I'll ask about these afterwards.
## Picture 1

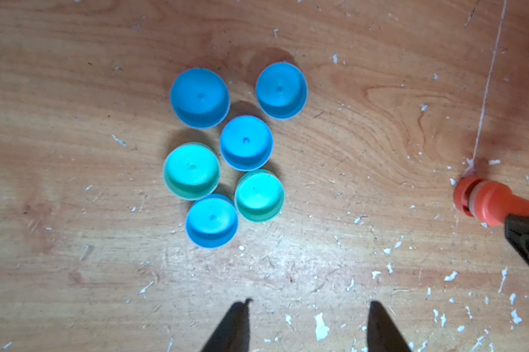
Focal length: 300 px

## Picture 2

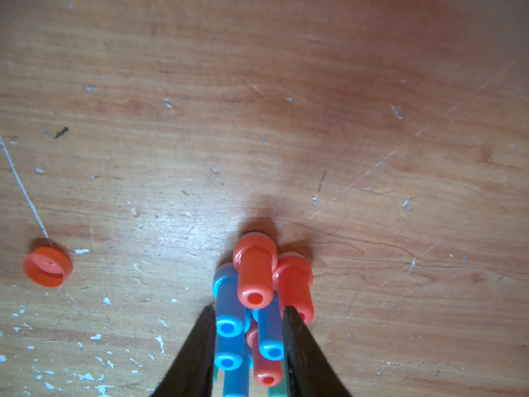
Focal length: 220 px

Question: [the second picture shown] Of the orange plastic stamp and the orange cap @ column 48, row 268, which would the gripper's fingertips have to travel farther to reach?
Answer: The orange cap

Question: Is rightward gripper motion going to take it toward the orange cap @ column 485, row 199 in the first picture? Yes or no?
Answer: Yes

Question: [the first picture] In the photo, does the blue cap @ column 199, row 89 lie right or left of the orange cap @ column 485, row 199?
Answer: Left

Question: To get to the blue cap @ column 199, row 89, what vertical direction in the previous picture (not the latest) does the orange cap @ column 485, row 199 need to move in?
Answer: Up

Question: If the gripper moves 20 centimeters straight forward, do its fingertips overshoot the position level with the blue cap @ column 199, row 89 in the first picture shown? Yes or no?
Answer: Yes

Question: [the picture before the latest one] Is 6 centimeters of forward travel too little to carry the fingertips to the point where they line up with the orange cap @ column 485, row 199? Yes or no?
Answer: Yes

